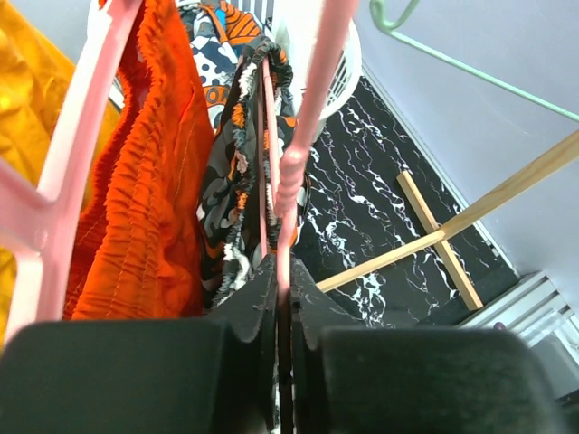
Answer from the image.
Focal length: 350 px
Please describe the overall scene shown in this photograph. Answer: Several garments, including yellow, orange-red and dark patterned ones, hang on the left, with pink plastic hangers close to the camera. A pale green hanger and a wooden stand appear on the right, in front of a plain light wall. The black jaws of a gripper are visible at the bottom, and a black surface with white marbling lies below.
When you look at this photo, can you tell me which of the two, point (440, 306) or point (79, 150), is positioned farther away from the camera that took it? Answer: Point (440, 306)
So how far away from us is point (67, 88) in this picture? Roughly is fine. Answer: About 267 millimeters
For the orange-red shorts at (145, 181) and the yellow shorts at (27, 90), whose distance to the camera is larger? Answer: The yellow shorts
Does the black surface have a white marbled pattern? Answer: Yes, the black surface has white marbled veins.
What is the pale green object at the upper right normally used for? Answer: It appears to be a hanger, which is normally used for hanging clothes.
